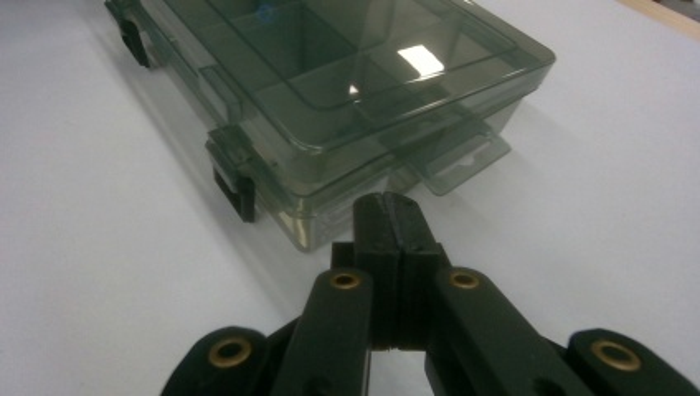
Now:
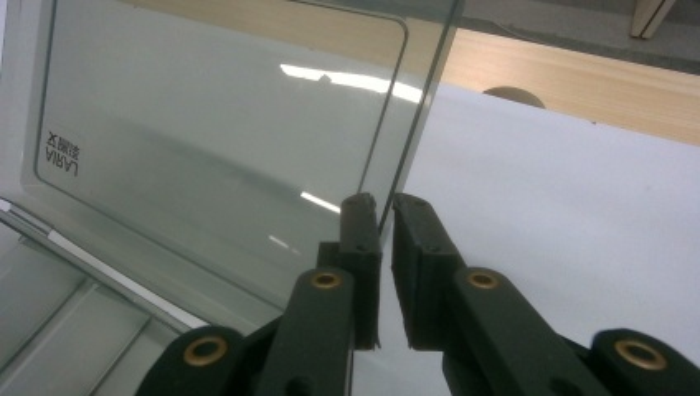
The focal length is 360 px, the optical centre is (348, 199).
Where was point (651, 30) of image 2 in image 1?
out of view
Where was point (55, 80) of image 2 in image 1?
out of view
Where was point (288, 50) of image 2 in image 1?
out of view
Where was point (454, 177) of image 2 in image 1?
[633, 60]
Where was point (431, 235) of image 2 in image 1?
on the gripper
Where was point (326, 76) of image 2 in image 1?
out of view
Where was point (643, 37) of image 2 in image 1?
out of view
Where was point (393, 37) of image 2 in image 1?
out of view
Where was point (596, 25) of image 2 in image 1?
out of view
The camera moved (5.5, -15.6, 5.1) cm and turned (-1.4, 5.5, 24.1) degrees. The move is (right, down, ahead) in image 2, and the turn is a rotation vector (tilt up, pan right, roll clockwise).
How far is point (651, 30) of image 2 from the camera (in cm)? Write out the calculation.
Same point in image 1: out of view, so can't triangulate
Estimated depth ~ 120.2 cm
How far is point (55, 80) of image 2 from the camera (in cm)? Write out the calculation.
Same point in image 1: out of view, so can't triangulate
Estimated depth ~ 28.1 cm
